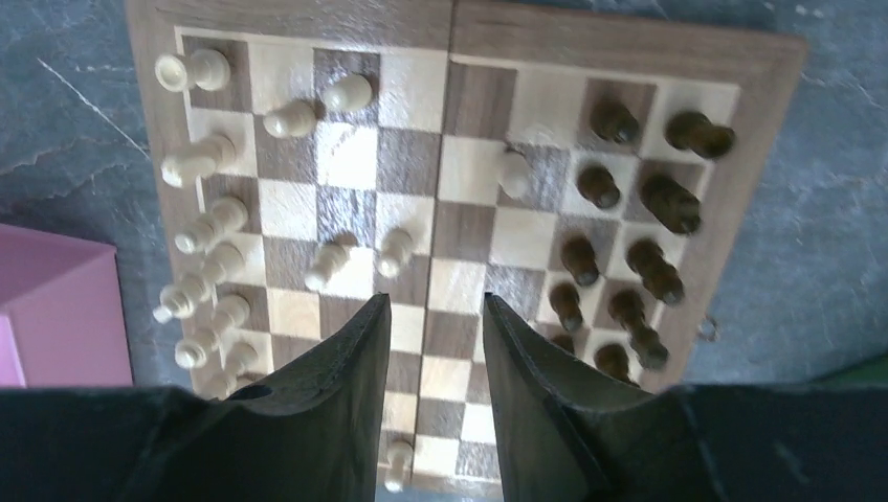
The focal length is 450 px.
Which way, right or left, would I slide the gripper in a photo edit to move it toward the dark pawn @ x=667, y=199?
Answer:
right
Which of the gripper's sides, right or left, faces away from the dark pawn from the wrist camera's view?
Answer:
left
